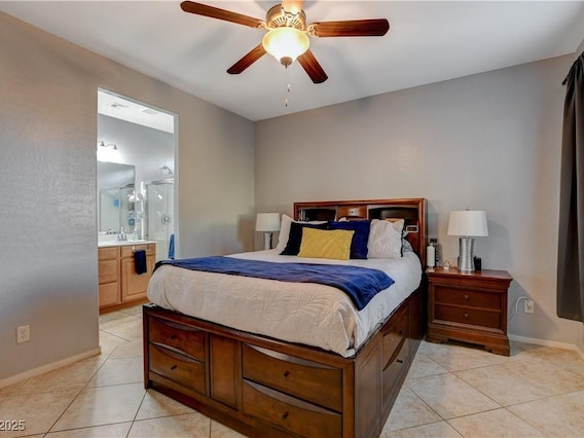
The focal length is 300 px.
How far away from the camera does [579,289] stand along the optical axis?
242 centimetres

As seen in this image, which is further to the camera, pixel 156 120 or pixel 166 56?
pixel 156 120

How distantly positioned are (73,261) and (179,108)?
2.01 meters

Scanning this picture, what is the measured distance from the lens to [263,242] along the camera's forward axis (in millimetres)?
4729

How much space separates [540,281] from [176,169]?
13.2ft

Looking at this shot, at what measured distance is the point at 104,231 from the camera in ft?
15.3

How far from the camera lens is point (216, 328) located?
182 centimetres

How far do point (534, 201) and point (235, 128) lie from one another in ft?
12.3

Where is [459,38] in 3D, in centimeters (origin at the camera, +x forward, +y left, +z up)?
(254, -142, 153)

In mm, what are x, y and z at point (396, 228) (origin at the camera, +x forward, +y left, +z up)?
(3009, -1048, -99)

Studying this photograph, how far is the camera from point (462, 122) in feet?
10.7

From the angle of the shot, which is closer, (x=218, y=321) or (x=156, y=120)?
(x=218, y=321)

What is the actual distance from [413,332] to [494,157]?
198 cm

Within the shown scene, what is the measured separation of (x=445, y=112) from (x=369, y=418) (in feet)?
10.3

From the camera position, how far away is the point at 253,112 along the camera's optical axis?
4399 mm

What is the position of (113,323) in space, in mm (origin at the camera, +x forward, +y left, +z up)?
(3647, 2138, -1253)

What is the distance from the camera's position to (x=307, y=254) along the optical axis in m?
2.99

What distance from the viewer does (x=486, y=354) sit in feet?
8.84

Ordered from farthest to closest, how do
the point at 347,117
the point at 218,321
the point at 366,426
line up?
the point at 347,117 → the point at 218,321 → the point at 366,426

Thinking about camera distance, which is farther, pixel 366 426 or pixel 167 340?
pixel 167 340

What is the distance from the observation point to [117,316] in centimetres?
393

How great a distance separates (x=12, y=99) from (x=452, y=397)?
389 cm

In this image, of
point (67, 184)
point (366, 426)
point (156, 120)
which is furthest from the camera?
point (156, 120)
